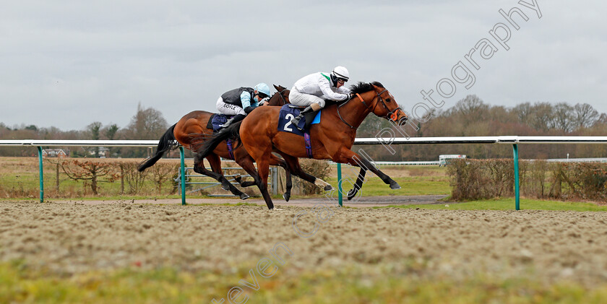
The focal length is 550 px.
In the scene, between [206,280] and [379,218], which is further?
[379,218]

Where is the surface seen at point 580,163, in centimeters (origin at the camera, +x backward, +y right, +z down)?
(-1146, 575, 24)

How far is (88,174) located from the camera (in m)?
15.0

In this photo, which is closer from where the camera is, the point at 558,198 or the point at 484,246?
the point at 484,246

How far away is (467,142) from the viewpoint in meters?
10.4

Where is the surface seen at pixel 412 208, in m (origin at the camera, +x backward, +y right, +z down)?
(-10.17, 2.02, 1.04)

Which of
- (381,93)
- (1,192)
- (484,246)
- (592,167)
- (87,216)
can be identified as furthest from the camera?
(1,192)

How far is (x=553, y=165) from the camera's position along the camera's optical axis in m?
11.6

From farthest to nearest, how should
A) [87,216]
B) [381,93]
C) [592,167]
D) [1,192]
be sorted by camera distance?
[1,192]
[592,167]
[381,93]
[87,216]

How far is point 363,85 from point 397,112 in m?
0.66

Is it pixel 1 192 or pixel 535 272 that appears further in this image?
pixel 1 192

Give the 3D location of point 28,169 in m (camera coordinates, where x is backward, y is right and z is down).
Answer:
(-14.07, -7.01, 0.44)

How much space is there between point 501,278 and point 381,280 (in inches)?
27.3

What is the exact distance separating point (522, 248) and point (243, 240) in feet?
7.17

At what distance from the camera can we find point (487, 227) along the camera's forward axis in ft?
17.9

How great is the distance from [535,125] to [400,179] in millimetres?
22399

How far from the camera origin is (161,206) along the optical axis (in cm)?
994

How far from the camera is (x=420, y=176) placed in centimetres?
1390

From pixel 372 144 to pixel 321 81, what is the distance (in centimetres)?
350

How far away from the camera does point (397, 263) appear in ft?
12.2

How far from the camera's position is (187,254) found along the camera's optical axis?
159 inches

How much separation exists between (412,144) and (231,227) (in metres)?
6.19

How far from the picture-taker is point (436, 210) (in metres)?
9.14
